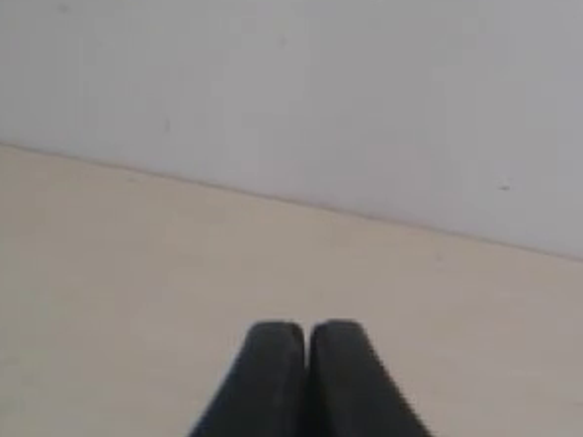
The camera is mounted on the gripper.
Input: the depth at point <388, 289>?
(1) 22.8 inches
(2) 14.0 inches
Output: 1
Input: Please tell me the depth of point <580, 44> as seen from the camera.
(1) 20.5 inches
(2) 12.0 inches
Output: 1
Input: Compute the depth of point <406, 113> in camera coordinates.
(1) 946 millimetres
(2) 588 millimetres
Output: 2
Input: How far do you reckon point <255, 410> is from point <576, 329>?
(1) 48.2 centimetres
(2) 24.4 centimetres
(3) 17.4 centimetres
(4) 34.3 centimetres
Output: 1
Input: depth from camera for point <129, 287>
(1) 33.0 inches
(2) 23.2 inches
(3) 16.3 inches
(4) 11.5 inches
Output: 2
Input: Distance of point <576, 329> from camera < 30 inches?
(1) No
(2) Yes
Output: 2
